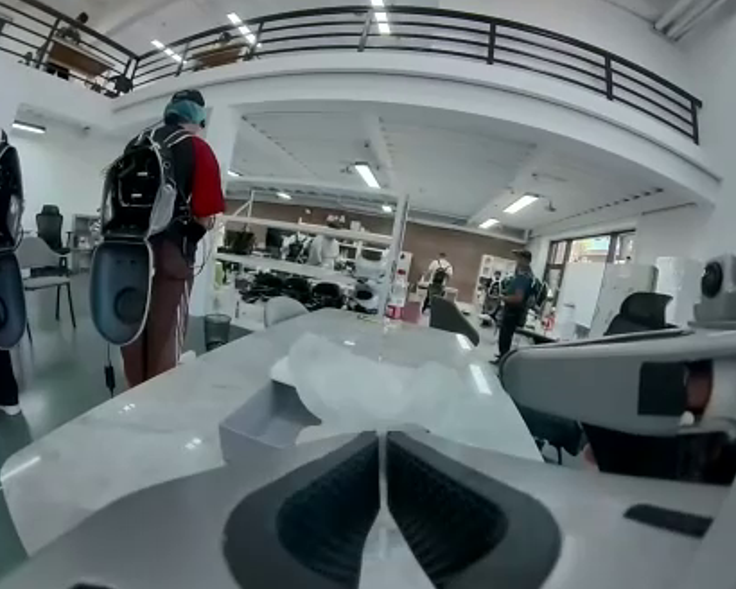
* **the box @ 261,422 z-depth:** 13.6 inches.
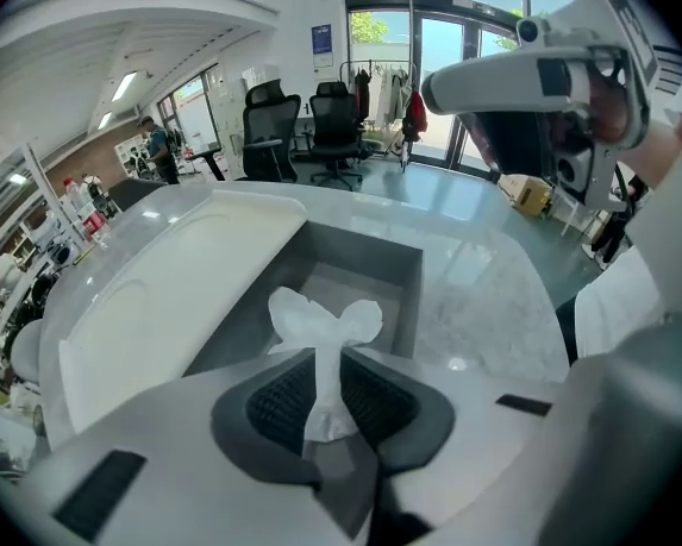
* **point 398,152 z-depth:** 98.7 inches.
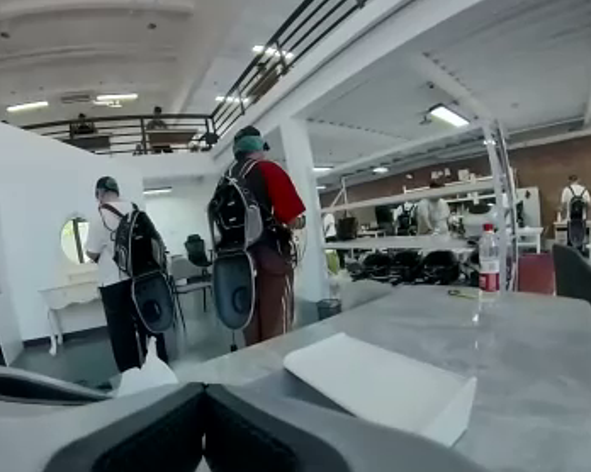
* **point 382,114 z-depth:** 162.1 inches.
